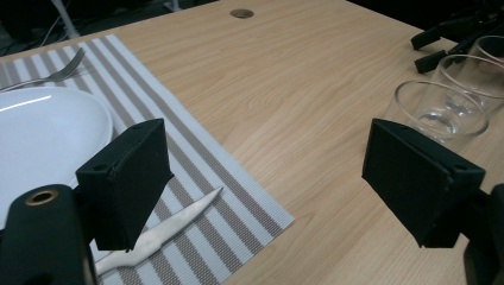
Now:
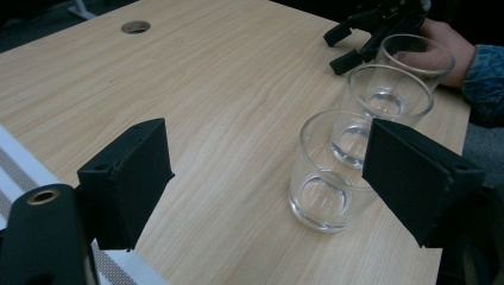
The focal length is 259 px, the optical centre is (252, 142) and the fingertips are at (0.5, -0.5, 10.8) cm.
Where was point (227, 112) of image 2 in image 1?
[317, 86]
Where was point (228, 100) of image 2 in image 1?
[318, 77]
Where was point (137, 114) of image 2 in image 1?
[242, 75]
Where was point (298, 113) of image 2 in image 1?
[380, 97]
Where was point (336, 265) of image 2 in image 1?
[394, 222]
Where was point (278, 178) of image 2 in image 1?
[358, 140]
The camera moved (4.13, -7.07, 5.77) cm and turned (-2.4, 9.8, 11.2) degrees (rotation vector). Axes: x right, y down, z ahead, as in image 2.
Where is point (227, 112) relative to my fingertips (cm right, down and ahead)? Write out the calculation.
In image 1: (317, 86)
Lens distortion: small
With the camera's turn undone = (317, 86) rotated by (2.4, -9.8, -11.2) degrees = (259, 69)
Shift in y = 69 − 112 = -43 px
Pixels from centre = 69 − 142 = -73 px
Depth = (focal length × move down − pixels from centre × move ahead) / shift = (259 × (-7.07) − (-73) × 5.77) / (-43) = (-1831.13 − (-421.21)) / (-43) = -1409.92 / (-43) = 32.8 cm
Right of the camera = (x − centre x) × depth / focal length = (227 − 252) × 32.8 / 259 = -3.2 cm
Down from the camera = (y − centre y) × depth / focal length = (112 − 142) × 32.8 / 259 = -3.8 cm
Offset = (right, down, depth) − fingertips = (-3.2, -3.8, 32.8) − (0.5, -0.5, 10.8) = (-3.7, -3.3, 22.0) cm
Is that point where the fingertips would close? no
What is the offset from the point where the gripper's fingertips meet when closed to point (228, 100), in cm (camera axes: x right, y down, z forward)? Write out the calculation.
In image 1: (318, 77)
Lens distortion: small
With the camera's turn undone = (318, 77) rotated by (2.4, -9.8, -11.2) degrees = (259, 60)
Shift in y = 60 − 100 = -40 px
Pixels from centre = 60 − 142 = -82 px
Depth = (focal length × move down − pixels from centre × move ahead) / shift = (259 × (-7.07) − (-82) × 5.77) / (-40) = (-1831.13 − (-473.14)) / (-40) = -1357.99 / (-40) = 33.9 cm
Right of the camera = (x − centre x) × depth / focal length = (228 − 252) × 33.9 / 259 = -3.1 cm
Down from the camera = (y − centre y) × depth / focal length = (100 − 142) × 33.9 / 259 = -5.5 cm
Offset = (right, down, depth) − fingertips = (-3.1, -5.5, 33.9) − (0.5, -0.5, 10.8) = (-3.6, -5.0, 23.1) cm
Is that point where the fingertips would close? no
